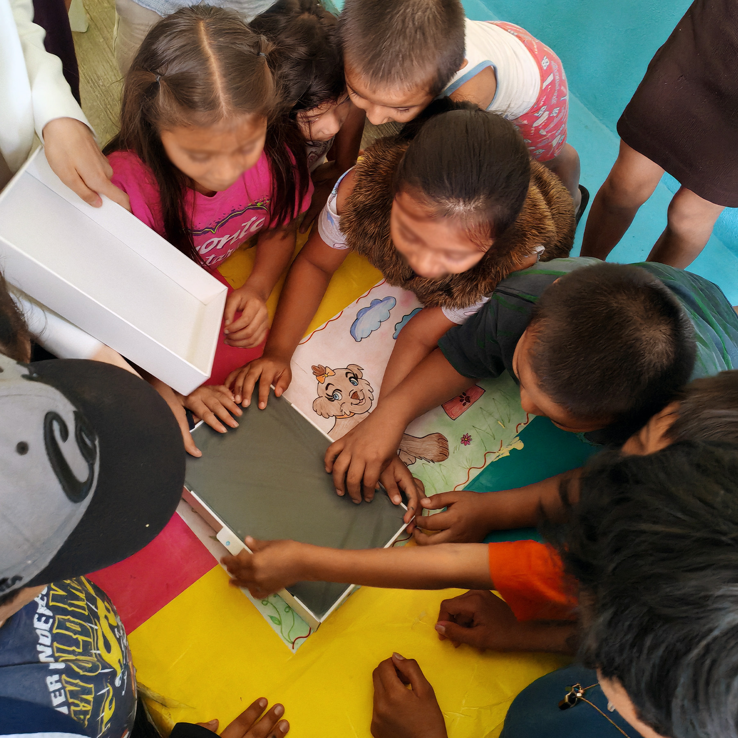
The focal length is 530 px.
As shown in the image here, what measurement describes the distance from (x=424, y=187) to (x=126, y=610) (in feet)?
2.16

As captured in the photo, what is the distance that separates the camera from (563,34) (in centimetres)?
156

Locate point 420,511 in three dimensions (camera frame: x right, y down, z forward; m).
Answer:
(0.08, 0.21, 0.80)

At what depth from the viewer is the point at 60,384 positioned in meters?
0.39

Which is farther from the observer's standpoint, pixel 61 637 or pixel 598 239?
pixel 598 239

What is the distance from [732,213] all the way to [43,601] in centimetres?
168

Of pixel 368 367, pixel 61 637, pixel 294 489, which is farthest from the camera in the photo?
pixel 368 367

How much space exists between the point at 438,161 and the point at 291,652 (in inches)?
25.6

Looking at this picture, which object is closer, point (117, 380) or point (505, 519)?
point (117, 380)

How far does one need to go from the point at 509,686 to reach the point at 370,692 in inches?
7.3

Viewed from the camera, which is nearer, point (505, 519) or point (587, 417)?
point (587, 417)

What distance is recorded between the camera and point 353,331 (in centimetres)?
95

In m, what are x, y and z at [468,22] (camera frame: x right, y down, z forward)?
(0.17, -0.60, 0.93)

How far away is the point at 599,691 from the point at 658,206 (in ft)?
4.19

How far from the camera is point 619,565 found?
0.43 metres

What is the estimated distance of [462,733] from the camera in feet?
2.22

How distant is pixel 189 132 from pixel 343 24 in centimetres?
30

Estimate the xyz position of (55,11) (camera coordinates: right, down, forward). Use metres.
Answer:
(-0.49, -0.55, 0.83)

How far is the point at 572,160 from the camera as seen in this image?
1182mm

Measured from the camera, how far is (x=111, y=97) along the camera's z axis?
121 cm

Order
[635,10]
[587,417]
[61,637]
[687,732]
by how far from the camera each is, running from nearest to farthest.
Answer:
[687,732]
[61,637]
[587,417]
[635,10]

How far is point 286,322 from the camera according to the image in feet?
2.96

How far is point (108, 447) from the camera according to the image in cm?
40
